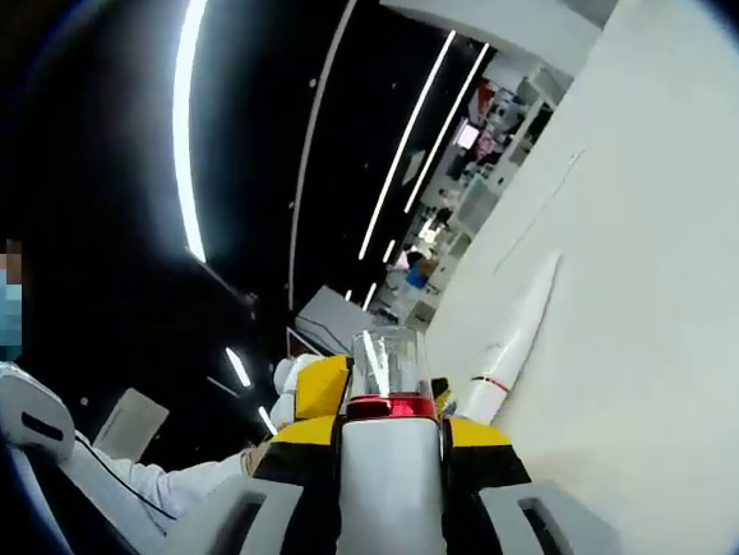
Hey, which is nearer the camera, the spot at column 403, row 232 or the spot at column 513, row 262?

The spot at column 513, row 262 is nearer.

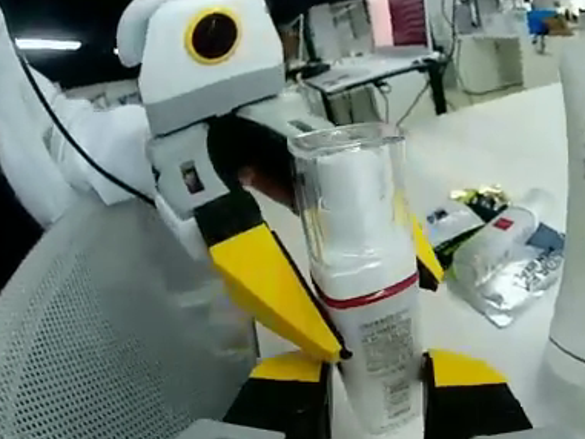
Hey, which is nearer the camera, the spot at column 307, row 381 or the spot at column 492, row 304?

The spot at column 307, row 381 is nearer.

